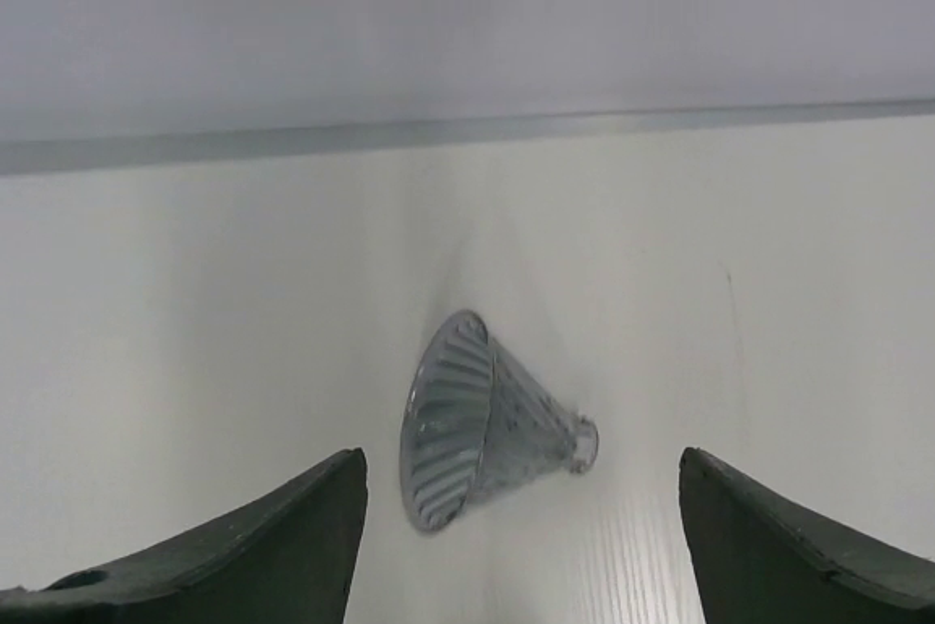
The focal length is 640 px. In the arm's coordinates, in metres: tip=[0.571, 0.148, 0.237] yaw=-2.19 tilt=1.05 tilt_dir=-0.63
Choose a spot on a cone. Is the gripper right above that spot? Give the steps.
Cone: pixel (483, 430)
Spot straight below the gripper: (516, 482)
Gap right in the image ≈ -0.019 m
Gap up in the image ≈ 0.030 m
Image right, in the arm's axes = (cos(yaw), sin(yaw)) = (cos(-2.19), sin(-2.19)) = (-0.580, -0.814)
Image up, in the arm's axes = (-sin(yaw), cos(yaw)) = (0.814, -0.580)
Move = gap right × image right + gap up × image up = -0.019 × (-0.580, -0.814) + 0.030 × (0.814, -0.580) = (0.035, -0.002) m
New position = tip + move = (0.571, 0.148) + (0.035, -0.002) = (0.606, 0.146) m
Length of the move = √(0.035² + (-0.002)²) = 0.035 m
Lined up (within 0.02 m)? 0.035 ≥ 0.02, so no
